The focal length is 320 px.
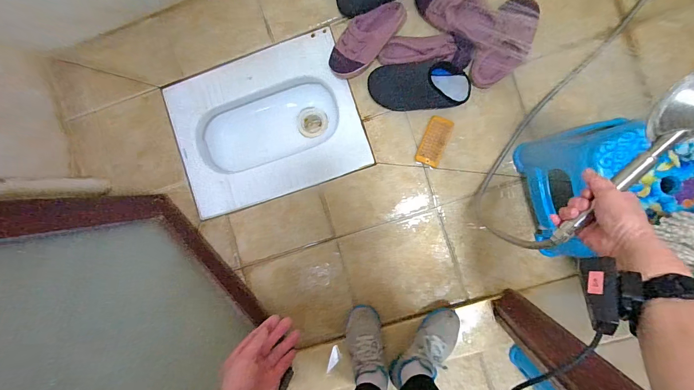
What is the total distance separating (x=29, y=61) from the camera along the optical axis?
0.802m

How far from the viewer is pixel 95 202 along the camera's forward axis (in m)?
0.665

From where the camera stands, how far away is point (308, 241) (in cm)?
93.8

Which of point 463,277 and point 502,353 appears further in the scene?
point 502,353

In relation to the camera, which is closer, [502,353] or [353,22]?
[353,22]

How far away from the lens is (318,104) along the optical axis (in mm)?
1053

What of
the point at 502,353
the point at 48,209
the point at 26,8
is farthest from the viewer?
the point at 502,353

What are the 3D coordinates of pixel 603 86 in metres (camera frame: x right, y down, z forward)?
(0.658, -0.278, 0.830)

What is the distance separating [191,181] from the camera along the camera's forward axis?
0.958 metres

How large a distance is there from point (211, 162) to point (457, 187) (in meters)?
0.724

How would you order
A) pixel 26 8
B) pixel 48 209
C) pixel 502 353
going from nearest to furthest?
pixel 48 209, pixel 26 8, pixel 502 353

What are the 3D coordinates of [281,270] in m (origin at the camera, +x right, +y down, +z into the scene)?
(-0.190, 0.219, 0.945)

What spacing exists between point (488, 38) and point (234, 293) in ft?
3.151

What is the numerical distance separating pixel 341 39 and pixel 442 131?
376 mm

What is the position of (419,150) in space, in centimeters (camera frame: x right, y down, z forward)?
(20.1, -12.5, 90.0)

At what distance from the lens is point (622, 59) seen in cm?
83.8

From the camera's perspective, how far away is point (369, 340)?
0.837 metres

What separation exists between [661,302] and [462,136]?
644 millimetres

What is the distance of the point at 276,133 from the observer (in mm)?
1041

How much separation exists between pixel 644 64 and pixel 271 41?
0.995m

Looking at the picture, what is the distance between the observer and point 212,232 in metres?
0.945

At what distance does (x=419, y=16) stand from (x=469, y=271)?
0.714m

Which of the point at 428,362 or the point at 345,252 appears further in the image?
the point at 345,252
